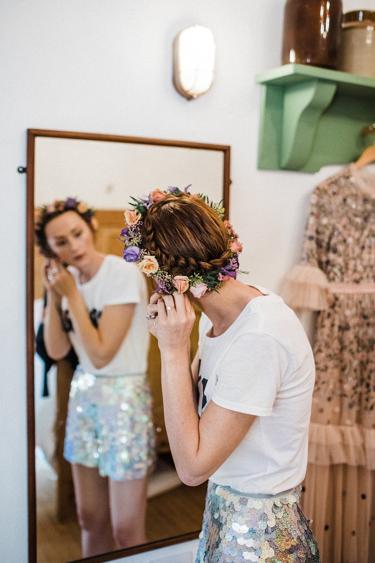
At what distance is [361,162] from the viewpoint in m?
1.67

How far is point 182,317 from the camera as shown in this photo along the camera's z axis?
3.22ft

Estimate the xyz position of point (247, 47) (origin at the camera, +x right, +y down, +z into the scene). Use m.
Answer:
(0.19, -0.75, 1.48)

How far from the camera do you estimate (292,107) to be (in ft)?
4.88

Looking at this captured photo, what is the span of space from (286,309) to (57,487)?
2.64ft

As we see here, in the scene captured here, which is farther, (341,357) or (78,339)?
(341,357)

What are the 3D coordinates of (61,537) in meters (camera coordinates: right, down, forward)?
(-0.35, 0.71, 1.30)

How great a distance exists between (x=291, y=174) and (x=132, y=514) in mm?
1213

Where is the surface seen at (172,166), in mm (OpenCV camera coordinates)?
(-44, -339, 1370)

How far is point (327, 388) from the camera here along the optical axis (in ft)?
5.40

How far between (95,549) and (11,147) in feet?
3.75

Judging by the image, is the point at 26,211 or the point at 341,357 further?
the point at 341,357

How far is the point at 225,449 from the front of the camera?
3.01 feet

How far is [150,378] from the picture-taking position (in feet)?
4.51

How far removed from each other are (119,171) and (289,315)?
623 millimetres

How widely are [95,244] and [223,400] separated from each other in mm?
596

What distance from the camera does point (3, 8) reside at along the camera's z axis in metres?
1.15

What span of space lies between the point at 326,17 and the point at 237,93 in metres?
0.34

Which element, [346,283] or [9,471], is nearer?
[9,471]

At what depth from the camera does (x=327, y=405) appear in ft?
5.42

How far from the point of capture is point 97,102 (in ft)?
4.20
